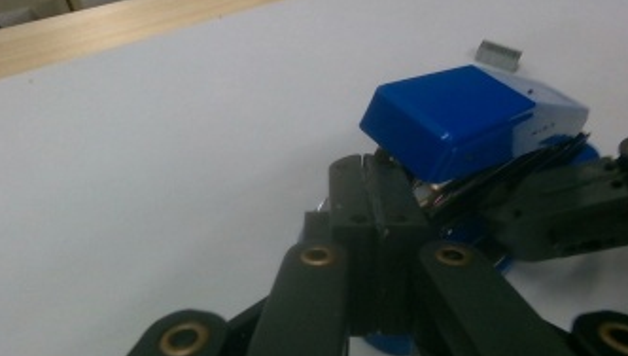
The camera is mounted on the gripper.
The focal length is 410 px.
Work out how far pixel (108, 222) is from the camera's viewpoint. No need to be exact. Estimated at 15 cm.
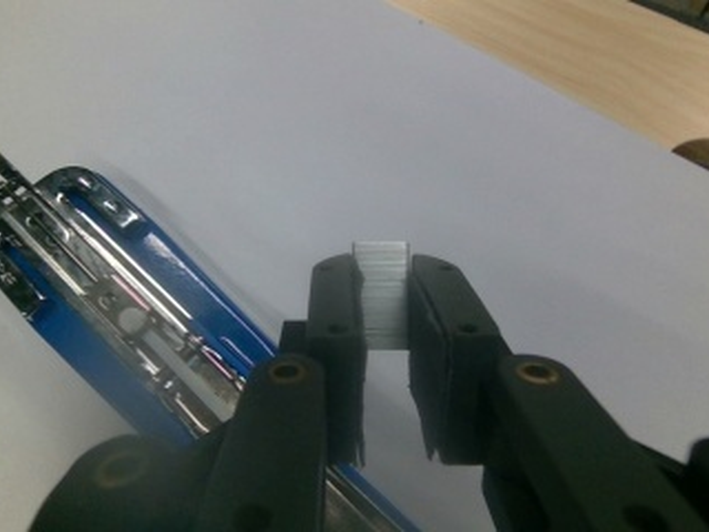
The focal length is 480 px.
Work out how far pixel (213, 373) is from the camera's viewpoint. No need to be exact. Estimated at 14 cm.
